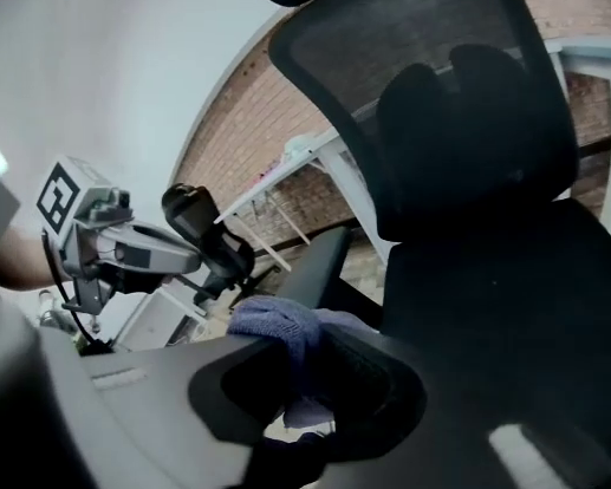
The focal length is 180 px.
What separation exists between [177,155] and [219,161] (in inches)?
16.49

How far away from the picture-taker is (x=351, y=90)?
10.22 inches

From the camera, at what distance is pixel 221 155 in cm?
137.5

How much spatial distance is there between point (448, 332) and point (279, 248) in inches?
75.01

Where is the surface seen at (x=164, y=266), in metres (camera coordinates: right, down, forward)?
(-0.139, 0.022, 0.152)

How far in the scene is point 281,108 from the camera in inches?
37.31

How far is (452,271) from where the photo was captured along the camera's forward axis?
27.3 cm

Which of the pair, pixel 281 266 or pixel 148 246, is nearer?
pixel 148 246

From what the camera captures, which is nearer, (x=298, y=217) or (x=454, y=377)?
(x=454, y=377)

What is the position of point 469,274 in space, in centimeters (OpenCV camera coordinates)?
(28.9, 5.5, 24.4)

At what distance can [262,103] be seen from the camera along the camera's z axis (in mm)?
955

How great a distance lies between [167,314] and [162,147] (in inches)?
86.19

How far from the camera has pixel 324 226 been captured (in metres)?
1.547

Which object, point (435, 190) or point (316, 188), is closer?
point (435, 190)

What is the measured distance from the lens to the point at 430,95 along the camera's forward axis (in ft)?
0.656

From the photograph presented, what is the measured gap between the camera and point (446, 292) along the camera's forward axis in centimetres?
25.7

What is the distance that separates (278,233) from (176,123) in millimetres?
1369

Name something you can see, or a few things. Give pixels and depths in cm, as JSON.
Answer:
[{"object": "bunched blue cloth", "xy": [275, 321], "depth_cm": 8.7}]
